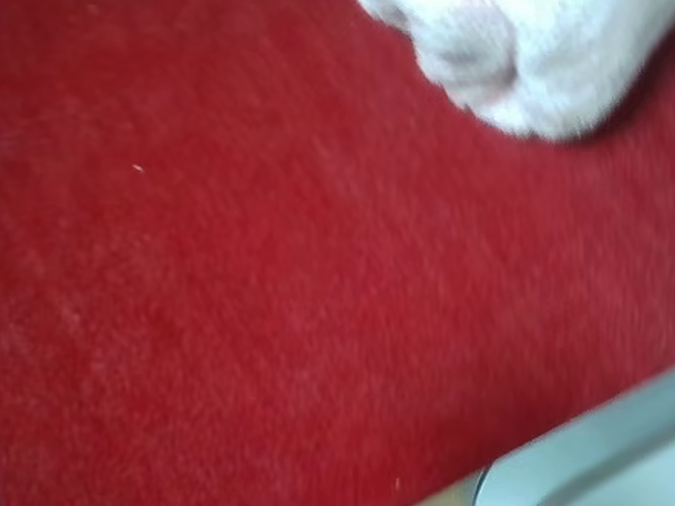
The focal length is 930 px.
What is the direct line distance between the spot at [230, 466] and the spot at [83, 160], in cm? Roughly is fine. 11 cm
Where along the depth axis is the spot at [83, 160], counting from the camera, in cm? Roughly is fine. 30 cm
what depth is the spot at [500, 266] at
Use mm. 294 mm
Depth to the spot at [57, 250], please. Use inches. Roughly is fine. 12 in
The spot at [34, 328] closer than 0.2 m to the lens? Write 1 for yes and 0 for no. 0
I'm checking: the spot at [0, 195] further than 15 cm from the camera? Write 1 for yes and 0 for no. 1
